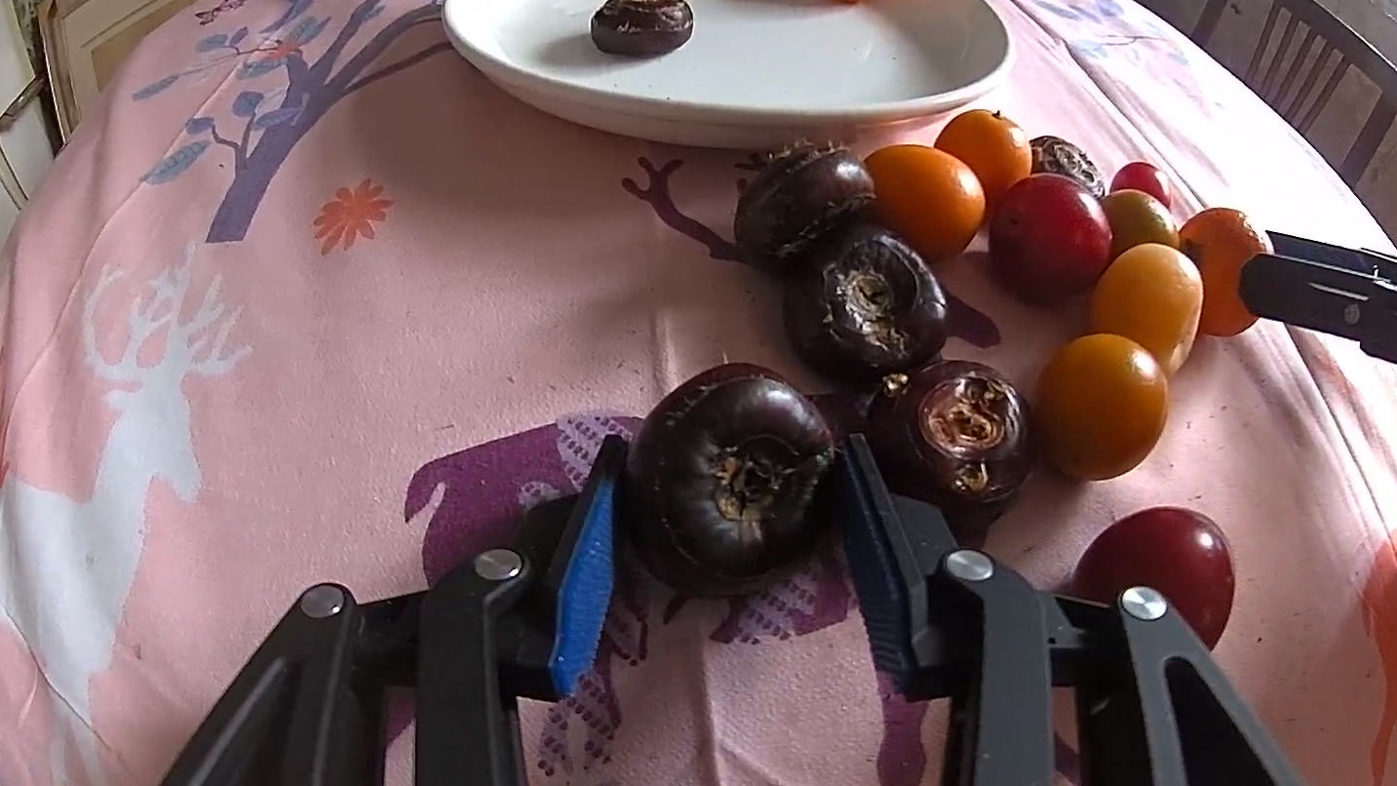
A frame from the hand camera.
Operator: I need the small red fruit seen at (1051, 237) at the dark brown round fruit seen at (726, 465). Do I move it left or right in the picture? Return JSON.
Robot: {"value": "left"}
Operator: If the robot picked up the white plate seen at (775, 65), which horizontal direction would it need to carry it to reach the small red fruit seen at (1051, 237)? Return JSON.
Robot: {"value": "right"}
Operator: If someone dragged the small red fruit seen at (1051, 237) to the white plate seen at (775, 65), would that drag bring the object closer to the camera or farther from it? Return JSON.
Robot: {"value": "farther"}
